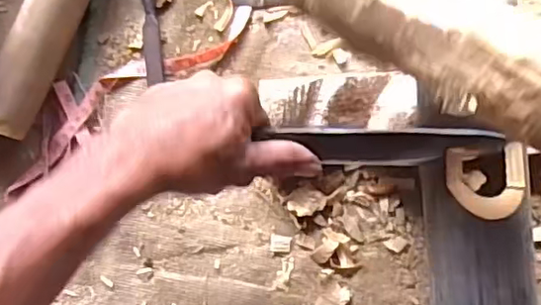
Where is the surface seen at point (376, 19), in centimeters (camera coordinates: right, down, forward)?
(6.3, -8.1, 37.9)

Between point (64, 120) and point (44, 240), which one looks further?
point (64, 120)

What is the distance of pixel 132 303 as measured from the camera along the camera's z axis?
53.9 centimetres

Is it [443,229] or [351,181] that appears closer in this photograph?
[443,229]

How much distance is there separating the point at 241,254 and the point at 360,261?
0.103 meters

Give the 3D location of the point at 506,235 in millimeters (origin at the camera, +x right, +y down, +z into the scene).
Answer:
(161, 57, 437)

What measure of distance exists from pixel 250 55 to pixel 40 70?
18.7cm

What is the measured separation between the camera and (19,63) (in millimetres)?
509

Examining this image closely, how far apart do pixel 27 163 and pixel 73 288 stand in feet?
0.402

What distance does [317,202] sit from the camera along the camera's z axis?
539mm

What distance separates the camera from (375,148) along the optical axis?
1.475ft

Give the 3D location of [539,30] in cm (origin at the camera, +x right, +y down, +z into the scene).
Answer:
(14.5, -6.6, 34.6)

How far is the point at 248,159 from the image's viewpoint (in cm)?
41.1

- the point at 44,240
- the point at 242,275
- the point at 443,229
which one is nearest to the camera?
the point at 44,240

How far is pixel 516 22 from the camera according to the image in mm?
351

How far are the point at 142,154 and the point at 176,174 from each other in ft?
0.085

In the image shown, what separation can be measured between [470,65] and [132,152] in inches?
7.75

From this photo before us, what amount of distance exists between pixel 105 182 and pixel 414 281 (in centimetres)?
30.4

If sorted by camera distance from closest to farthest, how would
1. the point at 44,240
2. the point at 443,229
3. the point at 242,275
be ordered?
the point at 44,240 → the point at 443,229 → the point at 242,275

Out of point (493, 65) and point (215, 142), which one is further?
point (215, 142)

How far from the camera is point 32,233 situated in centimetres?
31.5

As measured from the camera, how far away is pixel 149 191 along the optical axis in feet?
1.196

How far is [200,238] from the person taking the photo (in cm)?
54.3
